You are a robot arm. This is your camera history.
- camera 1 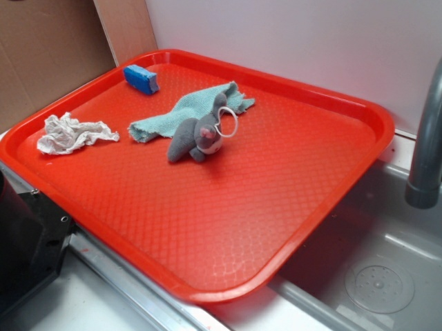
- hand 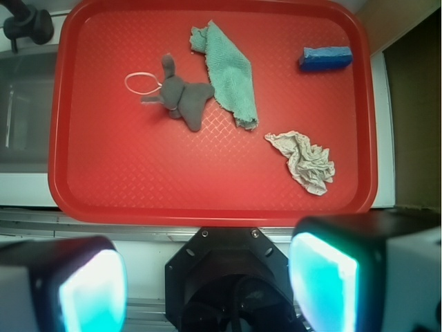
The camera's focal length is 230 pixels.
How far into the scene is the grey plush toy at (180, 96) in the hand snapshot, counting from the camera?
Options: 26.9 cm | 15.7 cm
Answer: 26.9 cm
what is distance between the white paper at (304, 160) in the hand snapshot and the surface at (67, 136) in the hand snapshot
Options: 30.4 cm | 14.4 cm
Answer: 30.4 cm
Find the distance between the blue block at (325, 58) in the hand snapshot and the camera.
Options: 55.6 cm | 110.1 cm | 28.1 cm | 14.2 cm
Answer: 28.1 cm
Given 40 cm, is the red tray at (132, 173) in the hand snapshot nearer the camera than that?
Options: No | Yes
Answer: Yes
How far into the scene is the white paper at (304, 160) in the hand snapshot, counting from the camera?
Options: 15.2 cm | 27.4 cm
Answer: 27.4 cm
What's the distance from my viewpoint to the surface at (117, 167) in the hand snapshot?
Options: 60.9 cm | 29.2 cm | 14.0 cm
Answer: 29.2 cm
